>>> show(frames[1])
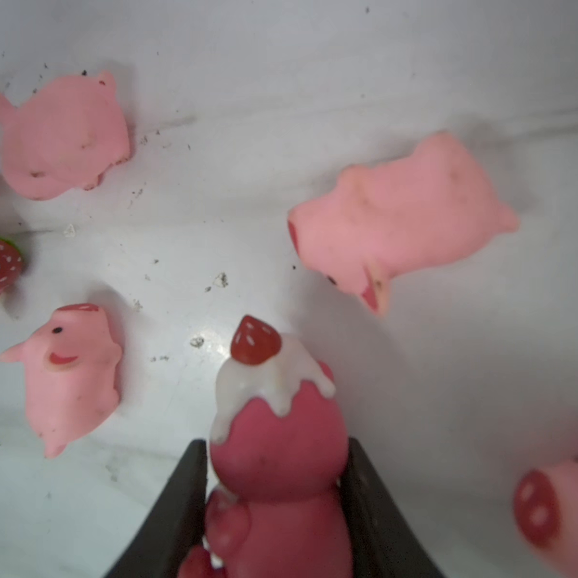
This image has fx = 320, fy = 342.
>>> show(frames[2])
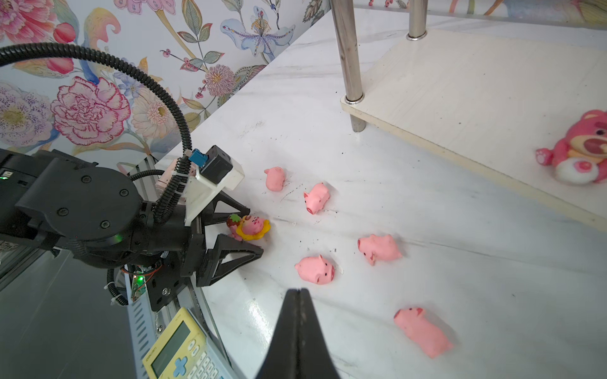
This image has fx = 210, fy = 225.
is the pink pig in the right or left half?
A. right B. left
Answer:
A. right
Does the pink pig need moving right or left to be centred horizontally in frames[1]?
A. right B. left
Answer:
A. right
